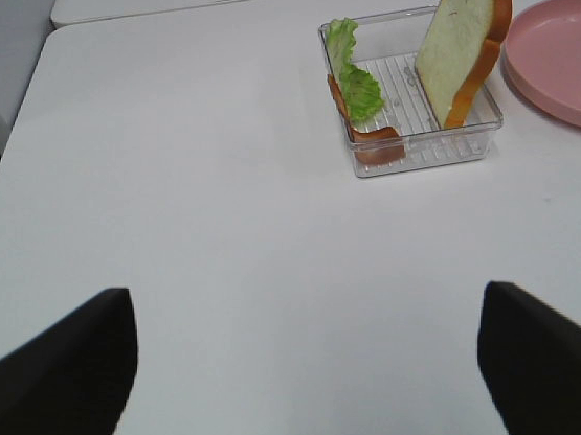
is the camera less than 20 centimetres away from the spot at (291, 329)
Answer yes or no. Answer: No.
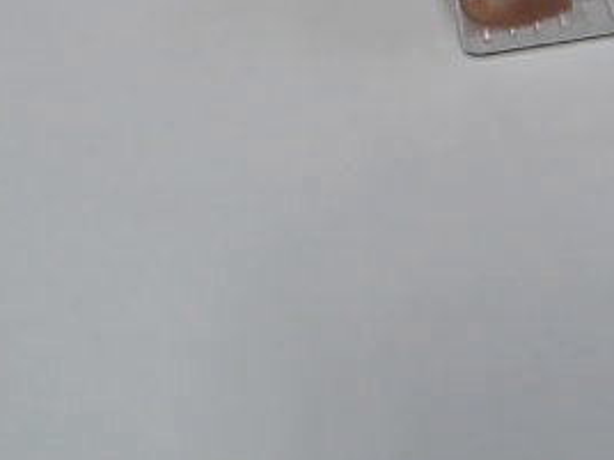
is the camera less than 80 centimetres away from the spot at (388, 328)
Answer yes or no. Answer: Yes.
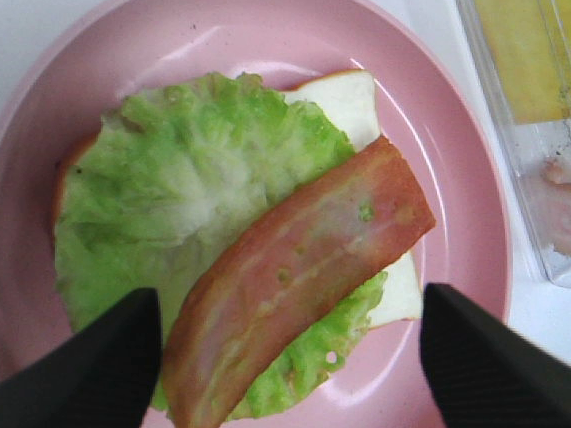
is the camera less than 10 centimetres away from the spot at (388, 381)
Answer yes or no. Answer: No.
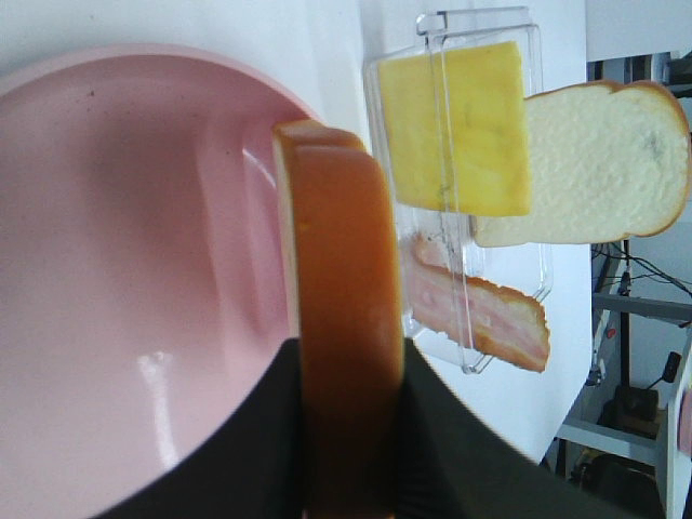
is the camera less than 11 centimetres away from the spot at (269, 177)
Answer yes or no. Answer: No.
